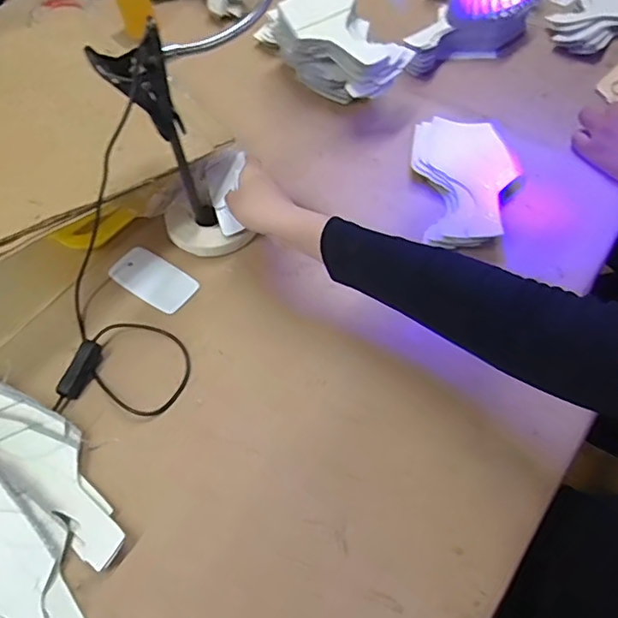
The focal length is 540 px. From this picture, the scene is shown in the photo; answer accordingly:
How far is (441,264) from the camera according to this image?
45.7 cm

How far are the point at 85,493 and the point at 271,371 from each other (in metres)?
0.201

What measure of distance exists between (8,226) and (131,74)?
0.575ft

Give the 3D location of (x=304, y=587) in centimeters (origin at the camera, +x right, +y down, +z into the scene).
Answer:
(-0.4, 22.4, 43.6)

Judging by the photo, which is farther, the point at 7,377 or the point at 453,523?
the point at 7,377

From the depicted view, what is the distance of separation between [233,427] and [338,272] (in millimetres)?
177

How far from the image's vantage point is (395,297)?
0.486 m

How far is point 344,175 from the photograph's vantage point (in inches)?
25.00

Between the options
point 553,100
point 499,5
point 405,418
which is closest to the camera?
point 499,5

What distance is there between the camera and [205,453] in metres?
0.501

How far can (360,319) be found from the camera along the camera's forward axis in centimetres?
56.0

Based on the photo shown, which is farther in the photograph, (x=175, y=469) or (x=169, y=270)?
(x=169, y=270)

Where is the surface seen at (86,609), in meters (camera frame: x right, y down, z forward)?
(-0.178, 0.241, 0.434)

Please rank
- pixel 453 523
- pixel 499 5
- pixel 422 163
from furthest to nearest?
pixel 422 163 → pixel 453 523 → pixel 499 5

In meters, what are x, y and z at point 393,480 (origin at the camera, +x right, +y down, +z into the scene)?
(0.075, 0.153, 0.482)

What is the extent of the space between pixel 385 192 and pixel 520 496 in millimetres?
343

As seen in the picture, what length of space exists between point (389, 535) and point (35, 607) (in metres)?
0.291

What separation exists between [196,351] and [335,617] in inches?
10.80

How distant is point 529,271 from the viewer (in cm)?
54.0

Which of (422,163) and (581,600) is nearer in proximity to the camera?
(581,600)

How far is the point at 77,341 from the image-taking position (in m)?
0.568

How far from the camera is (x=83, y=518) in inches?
18.47

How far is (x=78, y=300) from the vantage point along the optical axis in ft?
1.926
